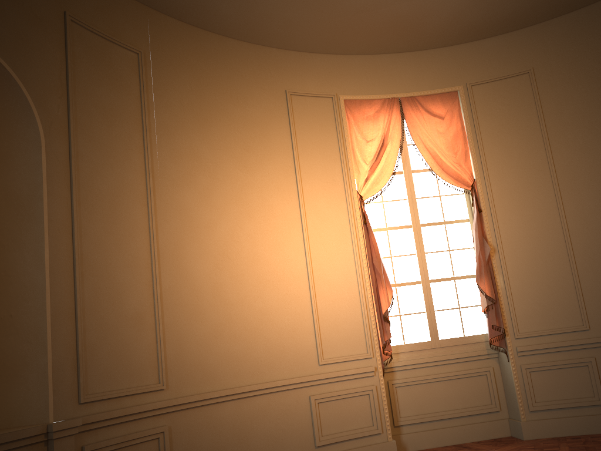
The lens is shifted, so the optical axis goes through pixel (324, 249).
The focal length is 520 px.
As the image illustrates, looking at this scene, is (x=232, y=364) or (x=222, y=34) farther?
(x=222, y=34)

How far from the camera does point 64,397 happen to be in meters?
3.24

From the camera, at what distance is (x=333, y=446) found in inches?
188

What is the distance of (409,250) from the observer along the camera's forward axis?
565cm

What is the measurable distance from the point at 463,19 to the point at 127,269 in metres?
4.16

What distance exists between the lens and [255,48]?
5356 mm

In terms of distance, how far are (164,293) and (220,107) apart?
1.91m

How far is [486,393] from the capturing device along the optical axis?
5420 millimetres

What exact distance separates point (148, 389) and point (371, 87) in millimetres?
3879

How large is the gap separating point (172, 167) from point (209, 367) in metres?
1.71

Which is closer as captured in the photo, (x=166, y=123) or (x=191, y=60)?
(x=166, y=123)

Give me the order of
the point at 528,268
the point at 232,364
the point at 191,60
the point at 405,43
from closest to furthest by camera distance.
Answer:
the point at 232,364 < the point at 191,60 < the point at 528,268 < the point at 405,43

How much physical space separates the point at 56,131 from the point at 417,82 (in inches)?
149

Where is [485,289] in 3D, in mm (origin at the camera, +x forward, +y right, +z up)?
(5290, 1632, -403)

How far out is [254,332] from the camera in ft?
15.2

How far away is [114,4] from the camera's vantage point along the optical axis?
4.31 m

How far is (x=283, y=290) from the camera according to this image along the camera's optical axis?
490 cm

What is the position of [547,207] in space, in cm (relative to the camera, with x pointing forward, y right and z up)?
(538, 230, 43)

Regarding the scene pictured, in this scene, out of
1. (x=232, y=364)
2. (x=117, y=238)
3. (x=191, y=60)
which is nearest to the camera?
(x=117, y=238)

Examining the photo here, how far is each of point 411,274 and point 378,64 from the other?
7.78 feet

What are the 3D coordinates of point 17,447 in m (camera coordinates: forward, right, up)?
(2.89, -1.71, -1.10)

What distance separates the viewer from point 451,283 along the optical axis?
562 cm

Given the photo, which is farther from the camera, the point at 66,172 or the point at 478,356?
the point at 478,356
